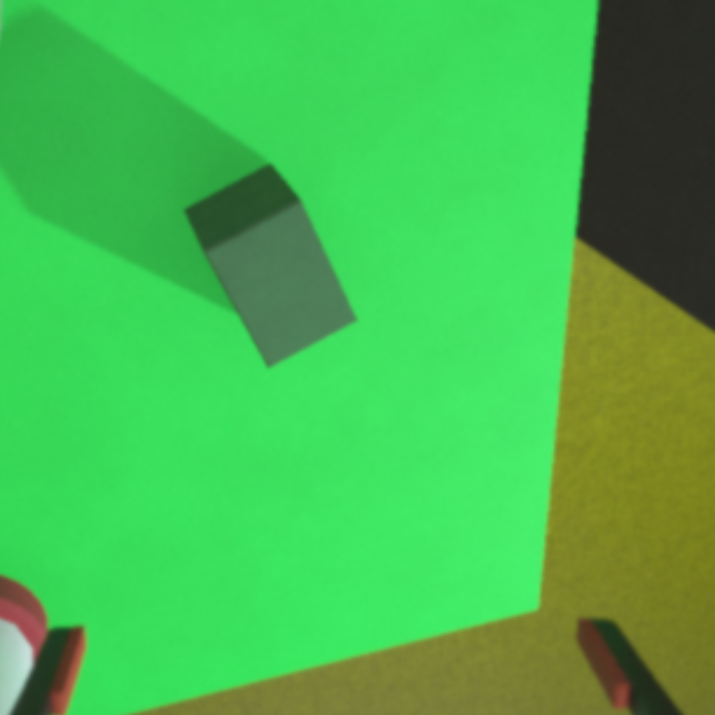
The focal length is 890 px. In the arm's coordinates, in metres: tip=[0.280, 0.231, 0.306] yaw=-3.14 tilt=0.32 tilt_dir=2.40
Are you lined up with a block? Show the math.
Block: pixel (272, 265)
Going straight down, the gripper lands at: (142, 160)
Offset right in the image: about 0.044 m
Offset up in the image: about -0.032 m
Image right, in the arm's axes = (cos(yaw), sin(yaw)) = (cos(-3.14), sin(-3.14)) = (-1.000, -0.002)
Image up, in the arm's axes = (-sin(yaw), cos(yaw)) = (0.002, -1.000)
Move = offset right * image right + offset up * image up = 0.044 * (-1.000, -0.002) + (-0.032) * (0.002, -1.000) = (-0.044, 0.032) m
New position = tip + move = (0.280, 0.231) + (-0.044, 0.032) = (0.236, 0.263) m
Distance to move = sqrt((-0.044)^2 + 0.032^2) = 0.054 m
Lined up (within 0.02 m)? 0.054 >= 0.02, so no
